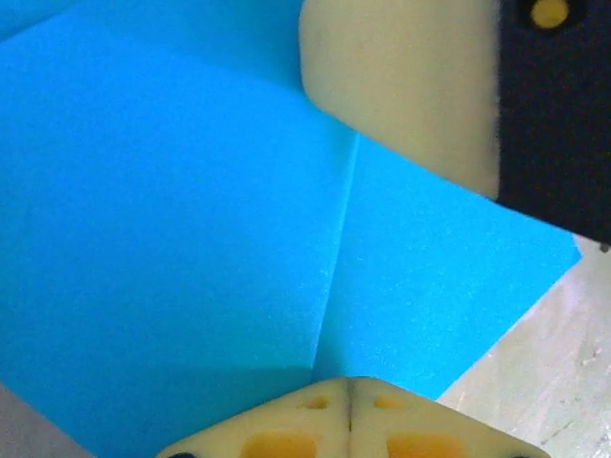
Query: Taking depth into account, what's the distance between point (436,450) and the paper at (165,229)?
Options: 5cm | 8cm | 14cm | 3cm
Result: 5cm
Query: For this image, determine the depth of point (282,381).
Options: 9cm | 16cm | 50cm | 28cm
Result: 9cm
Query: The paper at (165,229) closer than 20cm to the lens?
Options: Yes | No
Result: Yes
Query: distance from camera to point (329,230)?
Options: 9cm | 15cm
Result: 9cm
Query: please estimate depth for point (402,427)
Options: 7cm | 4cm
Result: 7cm
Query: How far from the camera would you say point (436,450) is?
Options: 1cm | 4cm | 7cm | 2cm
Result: 7cm
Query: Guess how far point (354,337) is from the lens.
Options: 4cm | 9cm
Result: 9cm
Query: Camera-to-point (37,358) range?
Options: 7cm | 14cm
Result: 7cm
